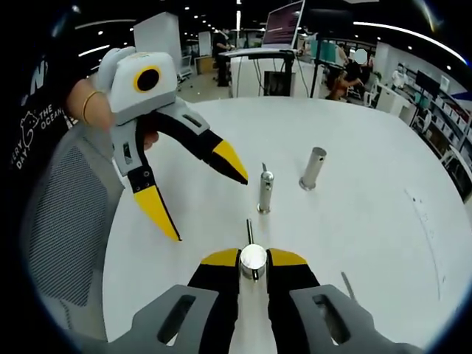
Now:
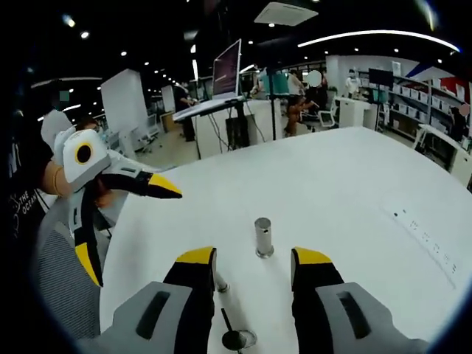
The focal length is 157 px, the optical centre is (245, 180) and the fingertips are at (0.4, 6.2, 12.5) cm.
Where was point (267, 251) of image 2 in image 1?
[309, 184]
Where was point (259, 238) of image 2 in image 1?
[308, 168]
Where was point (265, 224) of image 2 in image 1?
[321, 153]
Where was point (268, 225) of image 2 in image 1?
[323, 154]
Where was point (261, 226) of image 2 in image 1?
[318, 153]
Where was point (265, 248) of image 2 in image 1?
[310, 181]
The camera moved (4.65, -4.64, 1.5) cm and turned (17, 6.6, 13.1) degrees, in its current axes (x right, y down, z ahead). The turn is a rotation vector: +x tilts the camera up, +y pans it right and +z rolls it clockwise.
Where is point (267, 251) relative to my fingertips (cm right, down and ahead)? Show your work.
In image 1: (309, 184)
Lens distortion: too large to triangulate
Depth ≈ 19.7 cm
Right of the camera ≈ 2.9 cm
Down from the camera ≈ 9.7 cm
Offset = (right, down, depth) − fingertips = (2.9, 9.7, 19.7) − (0.4, 6.2, 12.5) = (2.5, 3.5, 7.2) cm
Between the fingers? no
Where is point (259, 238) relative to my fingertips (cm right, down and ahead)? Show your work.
In image 1: (308, 168)
Lens distortion: too large to triangulate
Depth ≈ 18.2 cm
Right of the camera ≈ 1.6 cm
Down from the camera ≈ 7.1 cm
Offset = (right, down, depth) − fingertips = (1.6, 7.1, 18.2) − (0.4, 6.2, 12.5) = (1.2, 0.9, 5.7) cm
Between the fingers? no
